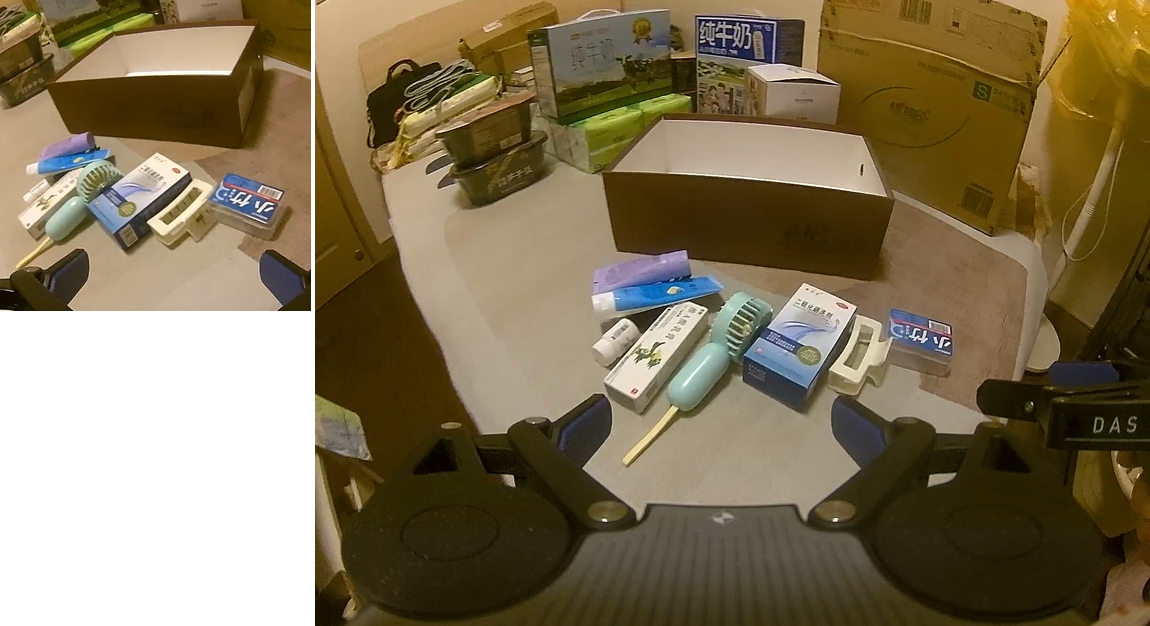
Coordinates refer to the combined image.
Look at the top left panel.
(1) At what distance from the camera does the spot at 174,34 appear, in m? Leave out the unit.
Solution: 0.593
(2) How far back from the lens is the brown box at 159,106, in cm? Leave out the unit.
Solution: 42.8
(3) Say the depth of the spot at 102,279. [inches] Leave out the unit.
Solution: 12.5
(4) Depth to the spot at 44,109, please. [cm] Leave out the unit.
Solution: 71.5
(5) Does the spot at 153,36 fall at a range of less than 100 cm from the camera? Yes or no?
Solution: Yes
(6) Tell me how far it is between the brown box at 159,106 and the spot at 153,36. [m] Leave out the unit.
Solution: 0.269
